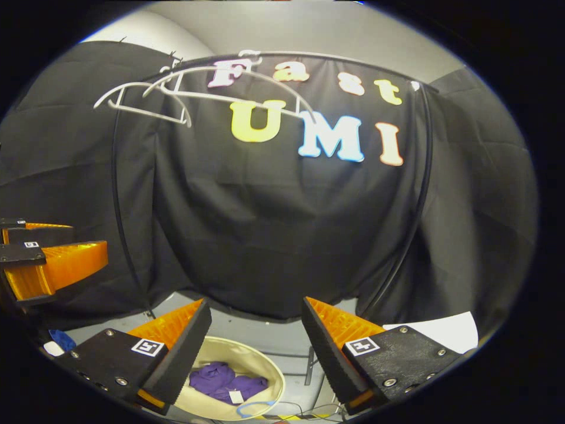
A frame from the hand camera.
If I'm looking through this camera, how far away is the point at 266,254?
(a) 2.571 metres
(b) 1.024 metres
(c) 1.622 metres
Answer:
(b) 1.024 metres
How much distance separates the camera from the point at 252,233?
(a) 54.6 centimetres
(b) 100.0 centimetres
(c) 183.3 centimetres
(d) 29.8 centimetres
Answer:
(b) 100.0 centimetres
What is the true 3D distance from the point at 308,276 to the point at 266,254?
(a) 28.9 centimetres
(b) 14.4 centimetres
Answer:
(a) 28.9 centimetres
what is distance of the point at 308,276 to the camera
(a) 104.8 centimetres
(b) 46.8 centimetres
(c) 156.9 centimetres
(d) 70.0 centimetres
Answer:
(a) 104.8 centimetres
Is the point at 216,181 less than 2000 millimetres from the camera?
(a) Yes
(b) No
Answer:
(a) Yes
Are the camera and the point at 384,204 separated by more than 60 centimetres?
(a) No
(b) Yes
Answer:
(b) Yes
